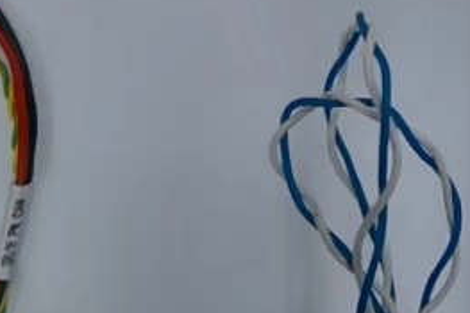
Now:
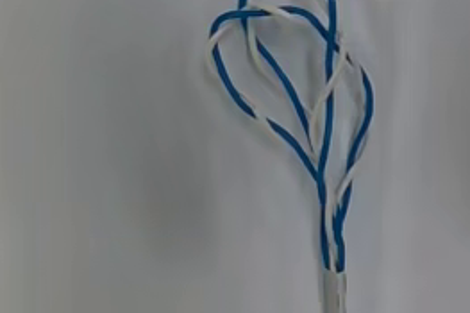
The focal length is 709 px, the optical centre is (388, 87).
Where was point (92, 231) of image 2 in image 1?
[204, 217]
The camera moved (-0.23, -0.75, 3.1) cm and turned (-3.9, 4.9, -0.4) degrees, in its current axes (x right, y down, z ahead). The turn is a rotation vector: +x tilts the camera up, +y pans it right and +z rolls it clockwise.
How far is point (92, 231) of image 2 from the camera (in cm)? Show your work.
Match in image 1: (204, 217)
Lens distortion: small
Without the rotation = (204, 217) rotated by (3.9, -4.9, 0.4) degrees = (139, 169)
Disparity in y = 169 - 231 = -62 px
Pixels from centre = 169 - 87 = 82 px
Depth = (focal length * move down - pixels from centre * move ahead) / disparity = (709 * (-0.75) - 82 * 3.1) / (-62) = (-531.75 - 254.2) / (-62) = -785.95 / (-62) = 12.7 cm
